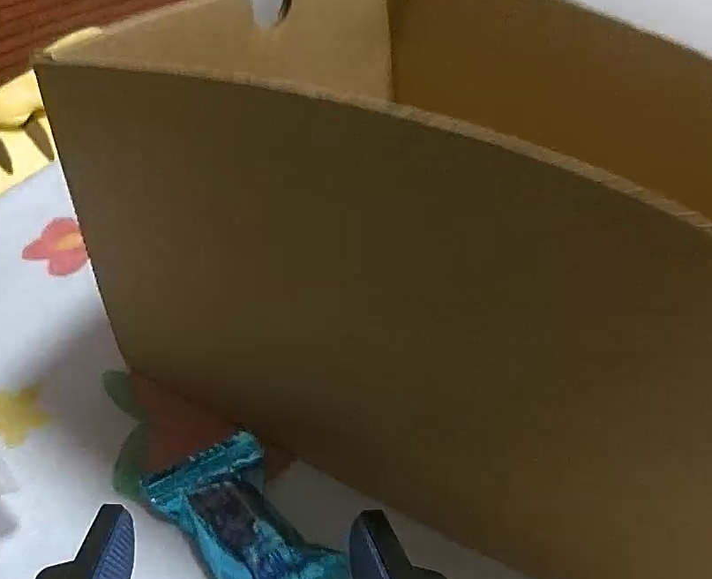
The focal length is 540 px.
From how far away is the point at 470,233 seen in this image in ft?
0.289

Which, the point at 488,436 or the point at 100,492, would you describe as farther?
the point at 100,492

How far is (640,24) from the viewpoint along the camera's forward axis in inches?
58.37

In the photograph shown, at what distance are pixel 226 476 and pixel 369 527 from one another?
0.198 feet

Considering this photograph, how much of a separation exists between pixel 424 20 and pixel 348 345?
9.44 inches

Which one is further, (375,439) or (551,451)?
(375,439)

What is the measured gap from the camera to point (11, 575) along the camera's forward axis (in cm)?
12.3

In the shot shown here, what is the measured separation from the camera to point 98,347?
7.88 inches

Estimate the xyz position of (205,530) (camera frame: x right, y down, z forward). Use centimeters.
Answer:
(-4.0, 6.6, 13.4)

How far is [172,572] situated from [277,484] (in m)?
0.044

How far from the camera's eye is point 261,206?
10.7 cm

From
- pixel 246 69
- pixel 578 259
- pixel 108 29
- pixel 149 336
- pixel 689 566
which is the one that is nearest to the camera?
pixel 578 259

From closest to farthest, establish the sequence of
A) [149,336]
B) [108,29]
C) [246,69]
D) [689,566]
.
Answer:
[689,566] → [108,29] → [149,336] → [246,69]

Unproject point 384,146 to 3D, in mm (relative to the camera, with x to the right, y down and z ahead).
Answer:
(5, -23, 86)

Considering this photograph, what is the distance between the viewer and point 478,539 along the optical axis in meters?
0.144

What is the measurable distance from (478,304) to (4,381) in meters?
0.183

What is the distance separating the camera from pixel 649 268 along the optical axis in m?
0.074

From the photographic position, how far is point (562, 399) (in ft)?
0.324

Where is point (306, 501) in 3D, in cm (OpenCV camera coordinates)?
(-1.4, 6.5, 15.8)

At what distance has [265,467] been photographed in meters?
0.165

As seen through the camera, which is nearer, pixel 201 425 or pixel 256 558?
pixel 256 558

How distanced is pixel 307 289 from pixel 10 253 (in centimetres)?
21.4

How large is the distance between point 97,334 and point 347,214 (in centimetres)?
15.2
